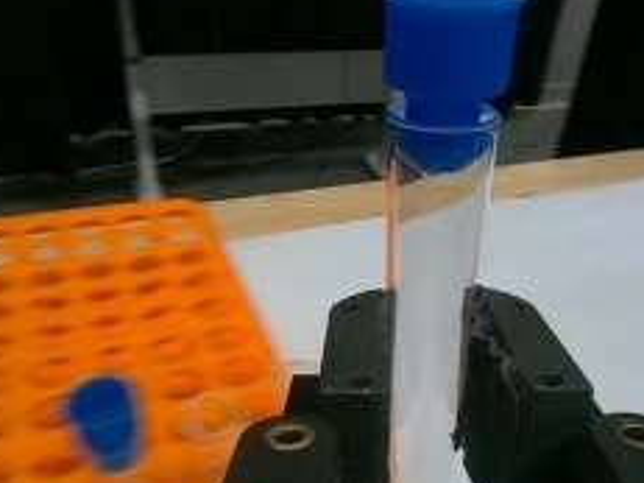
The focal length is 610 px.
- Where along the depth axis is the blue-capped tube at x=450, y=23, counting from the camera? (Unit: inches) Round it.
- ~2 inches
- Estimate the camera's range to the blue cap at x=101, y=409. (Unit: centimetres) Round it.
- ~14 centimetres
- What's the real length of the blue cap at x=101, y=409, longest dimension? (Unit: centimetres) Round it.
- ~2 centimetres
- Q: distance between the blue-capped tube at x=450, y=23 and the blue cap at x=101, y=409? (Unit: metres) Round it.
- ~0.11 metres
